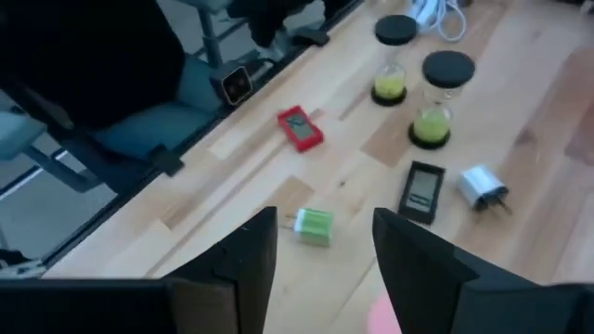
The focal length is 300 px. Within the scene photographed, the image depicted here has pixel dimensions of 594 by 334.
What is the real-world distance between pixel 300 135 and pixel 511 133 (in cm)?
24.3

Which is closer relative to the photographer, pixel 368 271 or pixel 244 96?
pixel 368 271

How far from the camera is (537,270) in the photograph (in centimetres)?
26.1

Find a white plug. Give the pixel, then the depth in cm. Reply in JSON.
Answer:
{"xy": [483, 186], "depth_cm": 28.1}

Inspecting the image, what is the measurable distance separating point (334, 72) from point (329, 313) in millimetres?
324

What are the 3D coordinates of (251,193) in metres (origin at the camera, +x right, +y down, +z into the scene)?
(-0.053, 0.028, 0.350)

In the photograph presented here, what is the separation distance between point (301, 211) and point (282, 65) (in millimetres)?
272

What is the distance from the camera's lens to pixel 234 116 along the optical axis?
0.427 m

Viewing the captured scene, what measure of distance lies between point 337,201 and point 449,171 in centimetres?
12.7

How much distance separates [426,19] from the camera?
44.3cm

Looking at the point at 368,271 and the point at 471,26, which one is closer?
the point at 368,271

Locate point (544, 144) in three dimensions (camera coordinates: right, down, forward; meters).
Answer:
(0.270, -0.028, 0.328)

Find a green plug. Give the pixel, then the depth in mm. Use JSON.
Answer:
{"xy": [314, 225], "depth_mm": 285}

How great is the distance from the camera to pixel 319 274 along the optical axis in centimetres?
28.8

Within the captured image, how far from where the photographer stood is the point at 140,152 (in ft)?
2.451

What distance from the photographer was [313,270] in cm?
29.1

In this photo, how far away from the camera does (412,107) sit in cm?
38.7

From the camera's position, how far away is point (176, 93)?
83.2 cm

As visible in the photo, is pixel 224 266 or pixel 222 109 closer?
pixel 224 266
